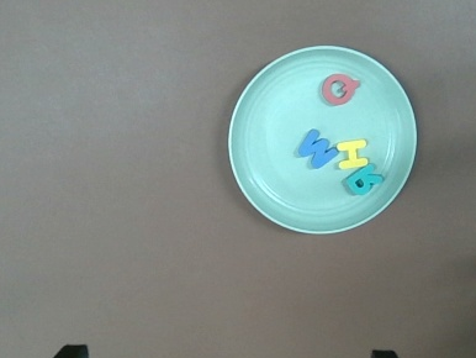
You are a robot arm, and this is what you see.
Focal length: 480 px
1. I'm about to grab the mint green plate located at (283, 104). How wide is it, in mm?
The width across the mint green plate located at (283, 104) works out to 197 millimetres.
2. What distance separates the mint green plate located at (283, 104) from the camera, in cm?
The mint green plate located at (283, 104) appears at a camera distance of 51.7 centimetres.
